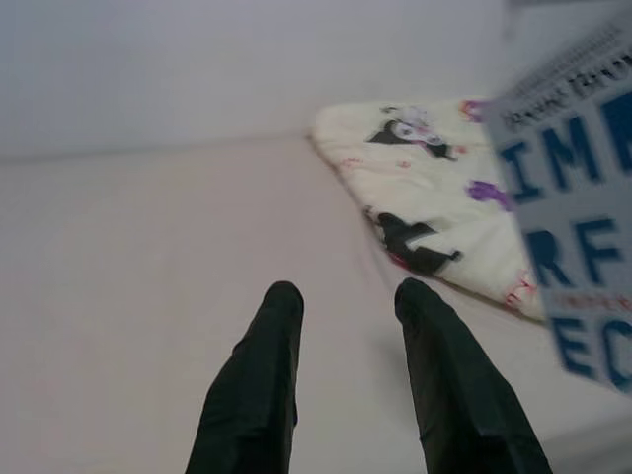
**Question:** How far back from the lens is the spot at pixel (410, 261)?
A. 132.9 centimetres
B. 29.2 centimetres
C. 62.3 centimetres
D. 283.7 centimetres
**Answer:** C

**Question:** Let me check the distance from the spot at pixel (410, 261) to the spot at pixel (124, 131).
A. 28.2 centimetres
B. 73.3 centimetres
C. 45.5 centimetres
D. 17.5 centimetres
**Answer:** B

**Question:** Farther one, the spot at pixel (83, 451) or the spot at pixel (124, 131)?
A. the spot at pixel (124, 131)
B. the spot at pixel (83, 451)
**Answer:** A

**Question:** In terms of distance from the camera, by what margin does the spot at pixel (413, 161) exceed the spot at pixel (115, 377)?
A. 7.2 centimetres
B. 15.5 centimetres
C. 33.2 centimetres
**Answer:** C

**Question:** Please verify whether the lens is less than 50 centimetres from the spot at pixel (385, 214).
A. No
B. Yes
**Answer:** A

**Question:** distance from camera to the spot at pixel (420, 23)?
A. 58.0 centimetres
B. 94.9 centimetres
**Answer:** B

